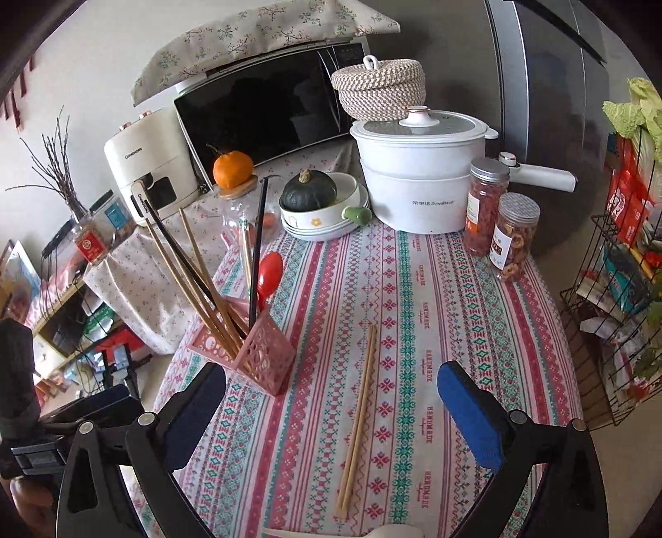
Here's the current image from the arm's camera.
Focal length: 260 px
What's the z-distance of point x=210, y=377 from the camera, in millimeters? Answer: I'd say 92mm.
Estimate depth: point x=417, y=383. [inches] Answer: Looks like 10.2in.
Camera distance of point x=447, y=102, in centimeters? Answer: Depth: 47.2cm.
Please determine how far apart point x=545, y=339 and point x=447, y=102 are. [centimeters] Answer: 59.5cm
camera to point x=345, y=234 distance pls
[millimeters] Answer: 460mm.
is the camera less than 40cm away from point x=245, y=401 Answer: yep
